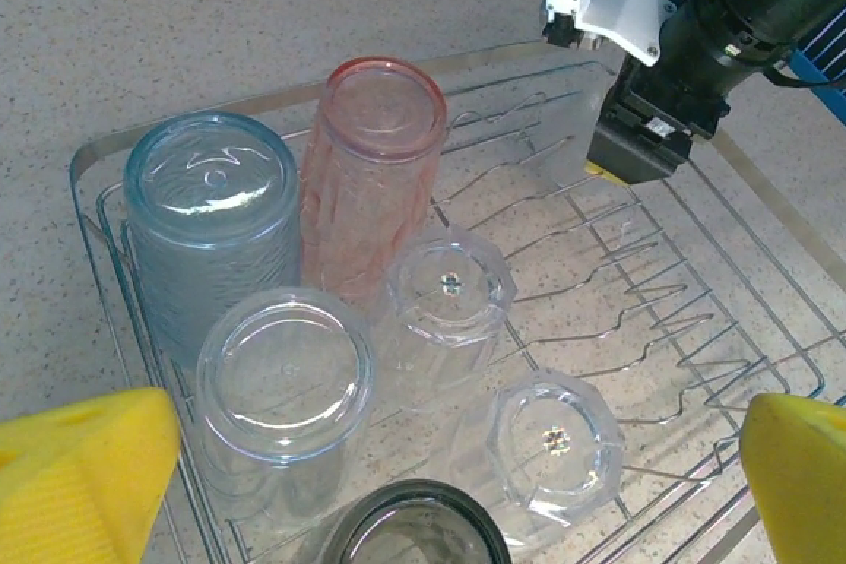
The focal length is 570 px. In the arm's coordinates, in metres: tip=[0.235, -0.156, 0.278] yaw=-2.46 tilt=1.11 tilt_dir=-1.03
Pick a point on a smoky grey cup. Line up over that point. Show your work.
Smoky grey cup: at (412, 529)
Spot straight below the gripper: (364, 511)
Gap right in the image ≈ 0.015 m
Gap up in the image ≈ -0.003 m
Image right, in the arm's axes = (cos(yaw), sin(yaw)) = (cos(-2.46), sin(-2.46)) = (-0.777, -0.630)
Image up, in the arm's axes = (-sin(yaw), cos(yaw)) = (0.630, -0.777)
Move = gap right × image right + gap up × image up = 0.015 × (-0.777, -0.630) + (-0.003) × (0.630, -0.777) = (-0.014, -0.007) m
Target = tip + move = (0.235, -0.156) + (-0.014, -0.007) = (0.221, -0.163) m
Length of the move = √((-0.014)² + (-0.007)²) = 0.016 m
Lined up already (within 0.02 m)? 0.016 < 0.02, so yes
